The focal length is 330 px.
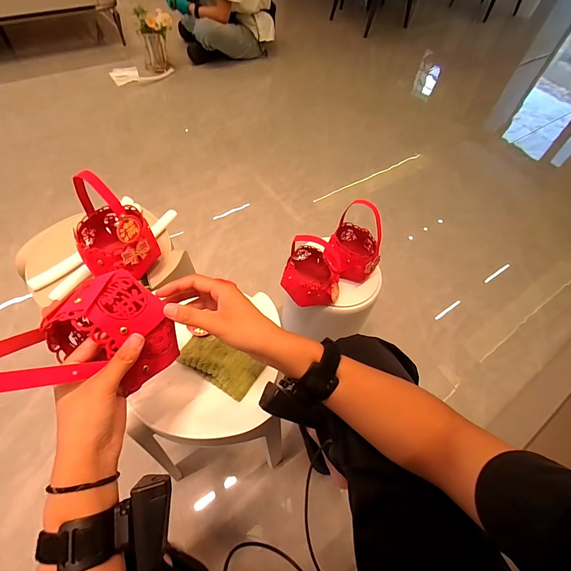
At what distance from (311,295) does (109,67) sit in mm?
1963

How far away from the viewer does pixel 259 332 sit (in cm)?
34.1

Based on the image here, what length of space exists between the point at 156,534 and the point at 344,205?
1262mm

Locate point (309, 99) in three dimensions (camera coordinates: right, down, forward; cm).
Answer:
(13.5, -104.3, 183.7)

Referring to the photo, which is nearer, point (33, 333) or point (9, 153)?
point (33, 333)

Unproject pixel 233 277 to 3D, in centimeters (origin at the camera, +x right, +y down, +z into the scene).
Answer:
(-18.2, -2.7, 113.9)

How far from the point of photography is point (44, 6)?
66.85 inches

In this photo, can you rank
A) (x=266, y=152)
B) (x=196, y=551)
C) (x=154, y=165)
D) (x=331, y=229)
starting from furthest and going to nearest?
(x=266, y=152) > (x=154, y=165) > (x=331, y=229) > (x=196, y=551)

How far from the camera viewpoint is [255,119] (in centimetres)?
169.7

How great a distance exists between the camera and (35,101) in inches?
62.43

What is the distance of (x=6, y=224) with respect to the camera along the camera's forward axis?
1.159 metres

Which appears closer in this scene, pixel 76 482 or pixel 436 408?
pixel 76 482

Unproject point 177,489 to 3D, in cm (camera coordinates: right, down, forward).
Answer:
(-25.5, 48.4, 77.4)

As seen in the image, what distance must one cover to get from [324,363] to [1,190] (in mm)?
1547

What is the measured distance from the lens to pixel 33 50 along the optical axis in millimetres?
2006

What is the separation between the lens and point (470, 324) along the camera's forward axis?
45.47 inches

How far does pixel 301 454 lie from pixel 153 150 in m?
1.356

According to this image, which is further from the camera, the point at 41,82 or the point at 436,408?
the point at 41,82

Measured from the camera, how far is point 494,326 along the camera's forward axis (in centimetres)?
117.2

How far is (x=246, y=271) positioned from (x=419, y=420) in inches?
34.78

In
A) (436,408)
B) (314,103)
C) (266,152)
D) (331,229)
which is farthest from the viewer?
(314,103)

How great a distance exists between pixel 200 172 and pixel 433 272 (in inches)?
40.15

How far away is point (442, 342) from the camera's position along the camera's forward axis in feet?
3.558
